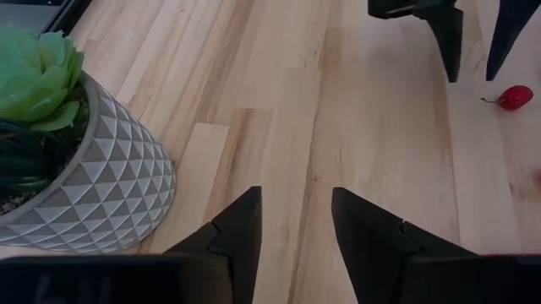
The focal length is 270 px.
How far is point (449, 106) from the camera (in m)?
0.292
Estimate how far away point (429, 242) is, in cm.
6.3
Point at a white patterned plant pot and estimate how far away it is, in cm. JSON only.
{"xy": [102, 206], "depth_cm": 19.3}
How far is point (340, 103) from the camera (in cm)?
30.8
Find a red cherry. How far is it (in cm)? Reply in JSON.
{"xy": [517, 96], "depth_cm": 27.0}
